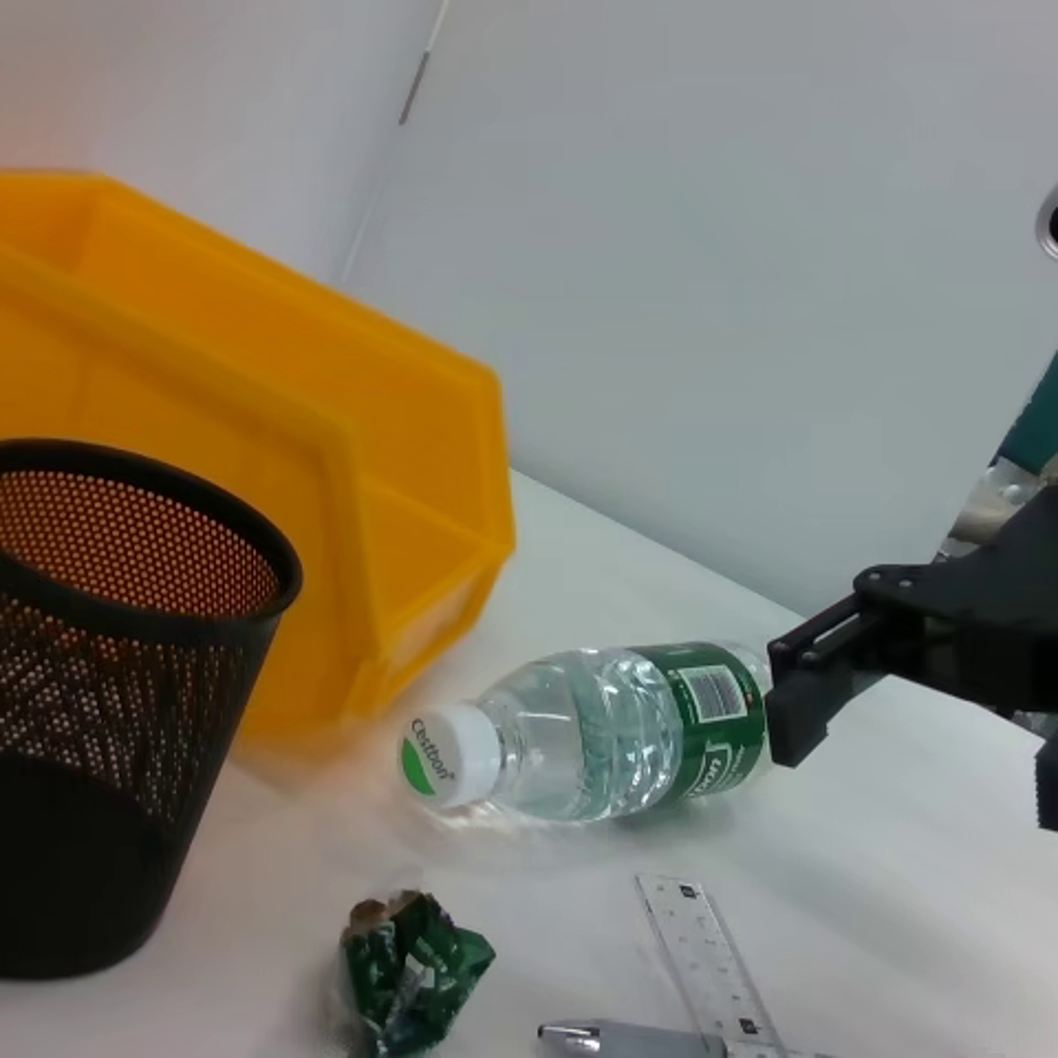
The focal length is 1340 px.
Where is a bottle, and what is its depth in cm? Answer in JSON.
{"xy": [587, 732], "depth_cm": 45.5}
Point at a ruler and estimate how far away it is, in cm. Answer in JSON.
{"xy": [708, 962], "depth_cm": 43.5}
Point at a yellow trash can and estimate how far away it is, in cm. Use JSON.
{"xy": [157, 419], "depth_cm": 40.7}
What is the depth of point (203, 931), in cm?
35.5
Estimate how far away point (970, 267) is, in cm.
74.8
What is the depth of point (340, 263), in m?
0.84
